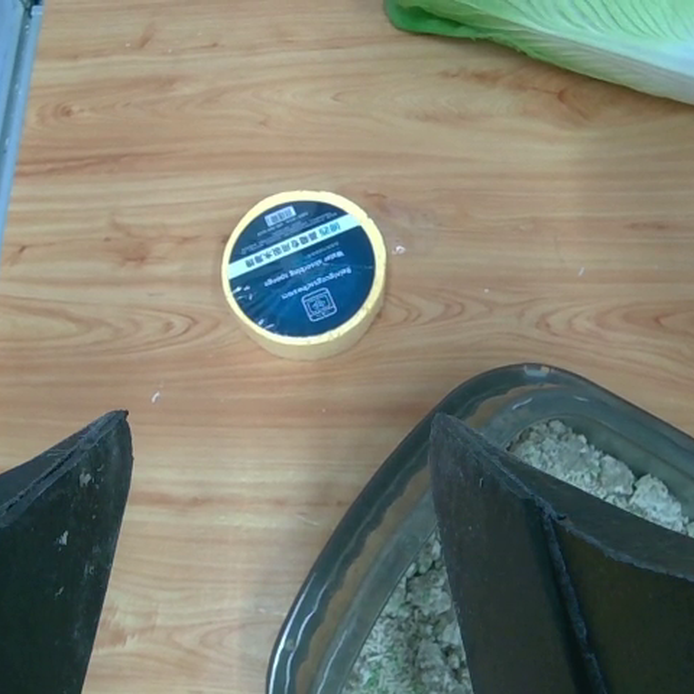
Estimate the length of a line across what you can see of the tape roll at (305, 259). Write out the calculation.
Physical span ≈ 10.5 cm
Opposite edges: (221, 275), (385, 275)
Span in the image = 385 - 221 = 164 px
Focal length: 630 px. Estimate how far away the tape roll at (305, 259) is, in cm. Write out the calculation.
Depth = focal length × physical span / span in the image = 630 × 10.5 / 164 = 40.3 cm
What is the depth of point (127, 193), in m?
0.47
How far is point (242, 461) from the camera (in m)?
0.41
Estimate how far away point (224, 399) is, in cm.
42.3
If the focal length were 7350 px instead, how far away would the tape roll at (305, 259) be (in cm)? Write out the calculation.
Depth = focal length × physical span / span in the image = 7350 × 10.5 / 164 = 470.6 cm
